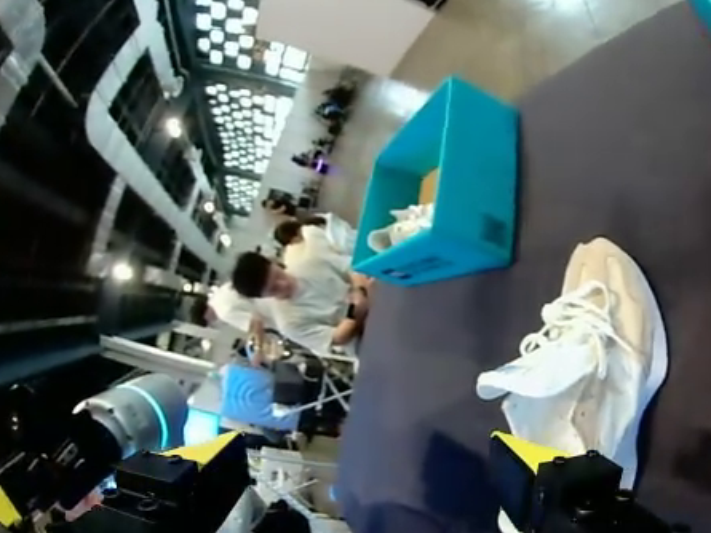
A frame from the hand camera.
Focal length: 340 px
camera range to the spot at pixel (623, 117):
29.0 cm
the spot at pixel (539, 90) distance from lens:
46.8 cm
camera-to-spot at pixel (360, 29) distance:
459.6 cm
